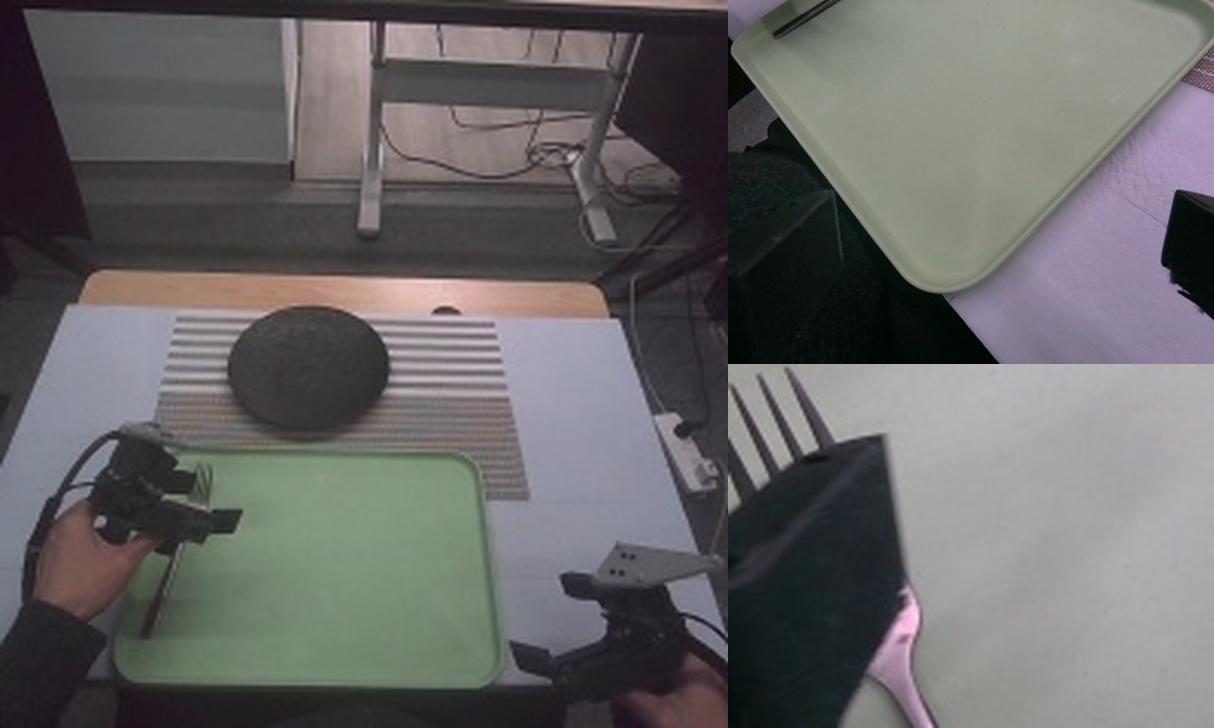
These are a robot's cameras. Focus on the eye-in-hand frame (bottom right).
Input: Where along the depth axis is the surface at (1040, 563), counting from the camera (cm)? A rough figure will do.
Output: Somewhere near 16 cm.
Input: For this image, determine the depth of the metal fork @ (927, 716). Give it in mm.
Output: About 149 mm from the camera.
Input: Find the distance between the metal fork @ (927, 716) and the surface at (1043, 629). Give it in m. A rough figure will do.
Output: That's roughly 0.03 m.
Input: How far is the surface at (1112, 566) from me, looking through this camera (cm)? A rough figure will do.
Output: Close to 16 cm.
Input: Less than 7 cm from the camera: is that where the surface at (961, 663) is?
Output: no
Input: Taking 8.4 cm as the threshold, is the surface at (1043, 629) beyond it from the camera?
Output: yes
